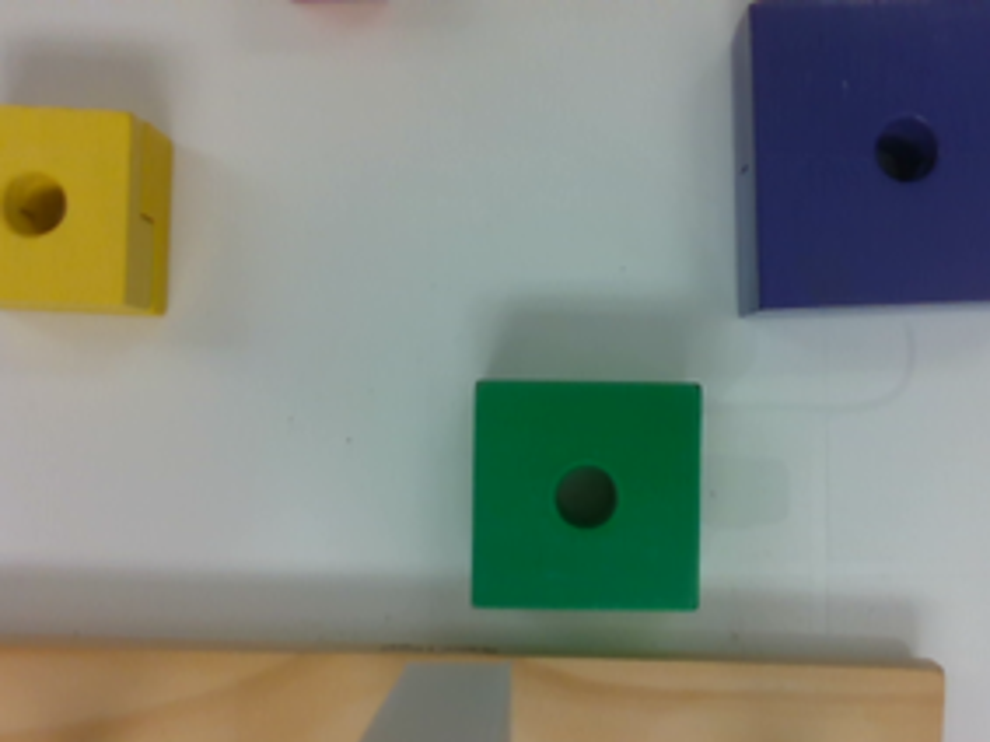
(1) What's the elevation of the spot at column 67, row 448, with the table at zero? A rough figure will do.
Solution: Around 0 centimeters.
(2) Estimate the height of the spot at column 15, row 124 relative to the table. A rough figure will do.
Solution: Around 3 centimeters.
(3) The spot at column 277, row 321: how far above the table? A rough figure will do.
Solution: Around 0 centimeters.
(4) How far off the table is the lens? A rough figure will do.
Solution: Around 30 centimeters.
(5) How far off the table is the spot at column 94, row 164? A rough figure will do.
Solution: Around 3 centimeters.
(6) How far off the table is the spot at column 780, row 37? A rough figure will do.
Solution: Around 3 centimeters.
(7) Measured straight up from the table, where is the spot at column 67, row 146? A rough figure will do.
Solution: Around 3 centimeters.
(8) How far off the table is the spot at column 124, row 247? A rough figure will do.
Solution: Around 3 centimeters.
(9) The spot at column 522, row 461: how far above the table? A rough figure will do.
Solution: Around 3 centimeters.
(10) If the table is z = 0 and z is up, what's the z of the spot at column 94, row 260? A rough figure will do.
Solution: Around 3 centimeters.
